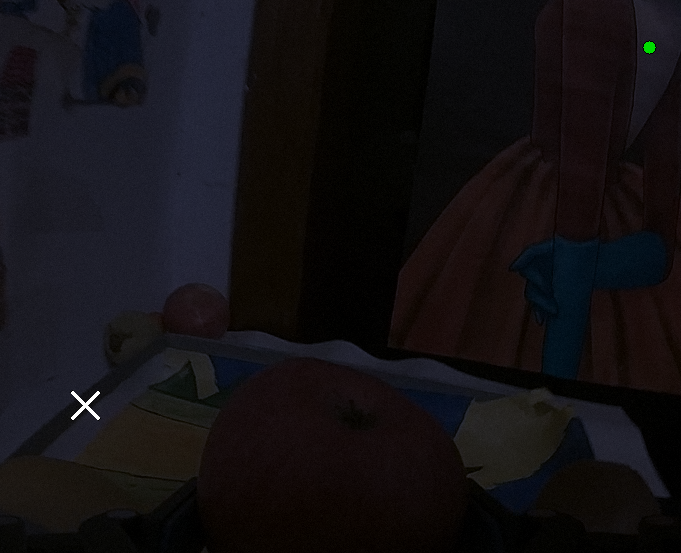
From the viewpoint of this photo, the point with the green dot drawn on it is 65.2cm away.
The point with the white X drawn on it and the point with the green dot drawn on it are 82.5cm apart.
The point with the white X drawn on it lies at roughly 33.8cm from the camera.
